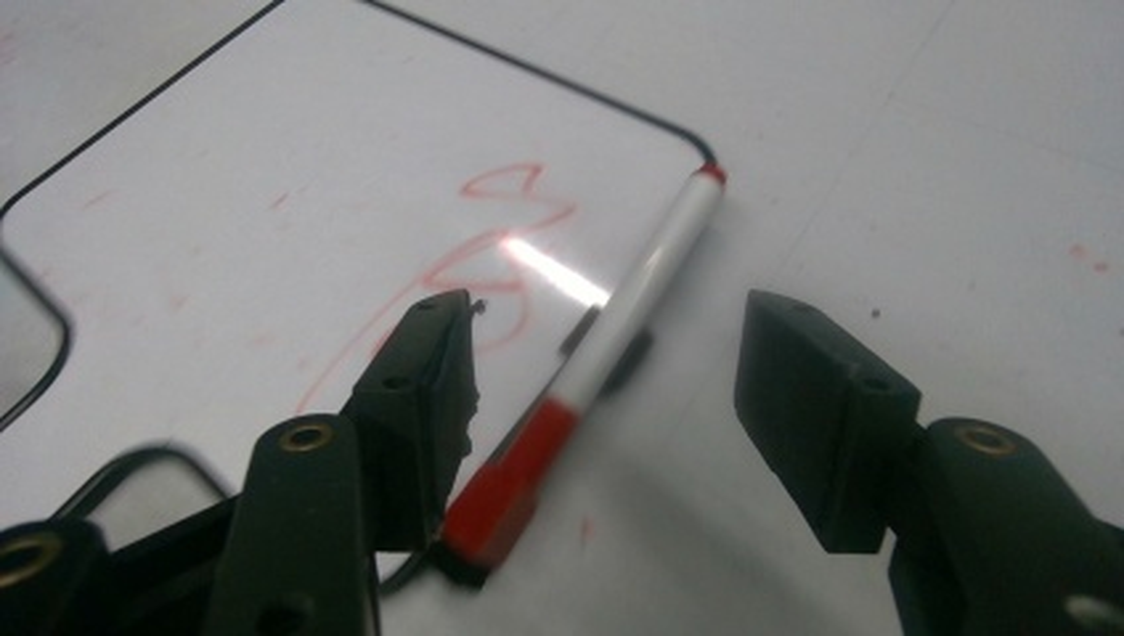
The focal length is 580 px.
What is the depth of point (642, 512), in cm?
13.2
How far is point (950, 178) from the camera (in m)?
0.164
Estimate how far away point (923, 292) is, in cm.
14.9
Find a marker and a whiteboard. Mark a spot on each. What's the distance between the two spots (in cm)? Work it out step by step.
Marker: pixel (494, 507), depth ≈ 12.5 cm
Whiteboard: pixel (322, 186), depth ≈ 18.8 cm
Offset in the image plane ≈ 10.5 cm
Depth offset = 18.8 − 12.5 = 6.3 cm
Distance = √(offset in the image plane² + depth offset²) = √(10.5² + 6.3²) = 12.2 cm
